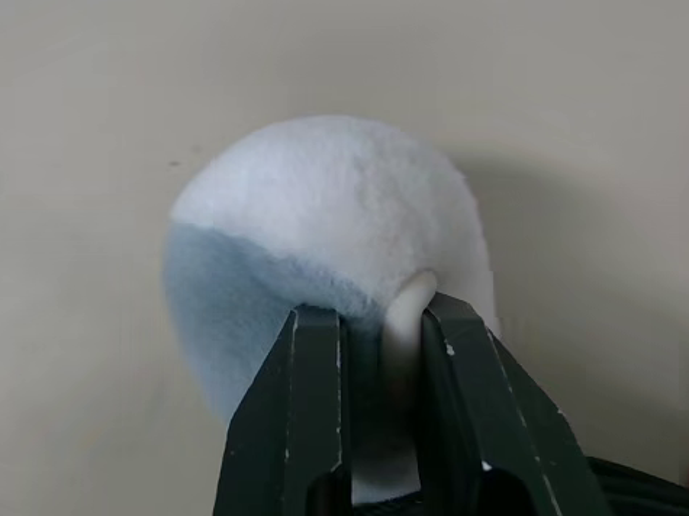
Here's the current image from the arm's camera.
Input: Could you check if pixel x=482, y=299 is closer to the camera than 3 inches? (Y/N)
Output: N.
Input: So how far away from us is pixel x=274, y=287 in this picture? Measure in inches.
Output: 3.5 inches.
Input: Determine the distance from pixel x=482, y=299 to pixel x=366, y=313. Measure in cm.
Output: 2.9 centimetres.
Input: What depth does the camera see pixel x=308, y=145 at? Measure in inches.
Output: 3.6 inches.
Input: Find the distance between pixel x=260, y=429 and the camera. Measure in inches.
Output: 2.5 inches.
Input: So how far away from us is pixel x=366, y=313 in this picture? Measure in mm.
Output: 81 millimetres.
